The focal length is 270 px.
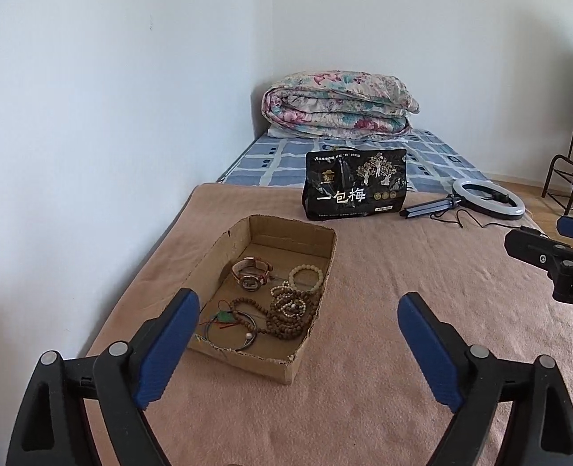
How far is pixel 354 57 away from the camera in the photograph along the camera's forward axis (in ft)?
4.478

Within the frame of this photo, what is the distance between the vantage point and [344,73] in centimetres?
109.3

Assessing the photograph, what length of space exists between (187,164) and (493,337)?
736mm

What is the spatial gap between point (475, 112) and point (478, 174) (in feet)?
3.096

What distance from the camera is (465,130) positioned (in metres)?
1.497

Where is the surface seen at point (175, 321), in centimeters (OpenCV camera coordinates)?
(-4.3, 3.4, 9.5)

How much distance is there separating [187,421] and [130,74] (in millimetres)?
531

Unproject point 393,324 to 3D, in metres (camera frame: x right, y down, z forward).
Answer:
(0.149, 0.130, 0.349)

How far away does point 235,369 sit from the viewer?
0.304 meters

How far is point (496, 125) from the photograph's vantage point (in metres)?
1.421

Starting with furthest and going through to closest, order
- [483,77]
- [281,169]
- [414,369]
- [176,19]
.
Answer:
[483,77]
[281,169]
[176,19]
[414,369]

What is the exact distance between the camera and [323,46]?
1.346 meters

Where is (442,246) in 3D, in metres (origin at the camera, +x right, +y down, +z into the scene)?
(0.316, 0.031, 0.492)

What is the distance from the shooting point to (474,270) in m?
0.424

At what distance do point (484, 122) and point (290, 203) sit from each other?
1.731 metres

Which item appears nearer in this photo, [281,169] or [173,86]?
[173,86]

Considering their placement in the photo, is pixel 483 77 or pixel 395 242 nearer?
pixel 395 242

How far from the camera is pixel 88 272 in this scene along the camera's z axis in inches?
13.19

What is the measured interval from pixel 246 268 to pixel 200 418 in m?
0.258

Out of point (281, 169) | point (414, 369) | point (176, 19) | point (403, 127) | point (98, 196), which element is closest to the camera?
point (414, 369)

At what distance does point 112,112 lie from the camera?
350 mm

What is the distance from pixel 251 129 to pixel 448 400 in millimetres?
1253

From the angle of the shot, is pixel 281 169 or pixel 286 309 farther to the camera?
pixel 281 169
